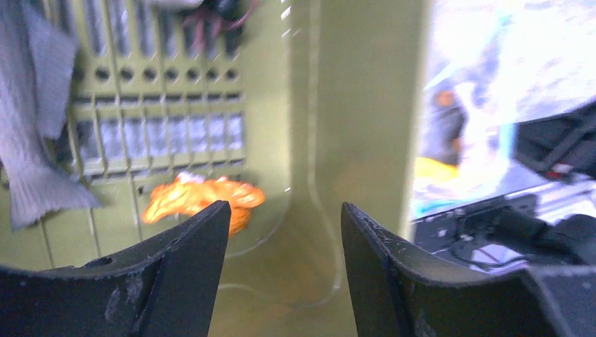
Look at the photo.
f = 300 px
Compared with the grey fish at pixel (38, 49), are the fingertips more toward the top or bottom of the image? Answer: The fingertips are closer to the bottom edge than the grey fish at pixel (38, 49).
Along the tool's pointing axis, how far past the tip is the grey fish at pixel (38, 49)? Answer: The grey fish at pixel (38, 49): 9.2 centimetres.
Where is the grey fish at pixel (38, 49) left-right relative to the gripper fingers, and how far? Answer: Approximately 15.4 centimetres to the left.
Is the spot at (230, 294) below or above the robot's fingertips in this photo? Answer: In the photo, the spot at (230, 294) is below the robot's fingertips.
